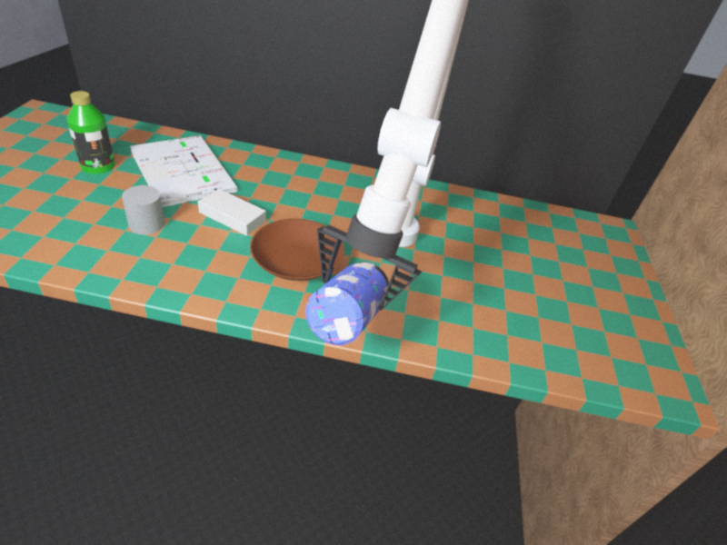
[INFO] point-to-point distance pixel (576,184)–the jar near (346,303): 0.93 m
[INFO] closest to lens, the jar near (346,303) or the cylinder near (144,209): the jar
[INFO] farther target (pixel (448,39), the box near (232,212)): the box near (232,212)
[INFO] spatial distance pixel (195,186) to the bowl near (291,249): 0.25 m
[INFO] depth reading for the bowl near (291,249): 0.89 m
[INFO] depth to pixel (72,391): 1.50 m
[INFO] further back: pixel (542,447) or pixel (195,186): pixel (542,447)
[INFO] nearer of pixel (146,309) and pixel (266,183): pixel (146,309)
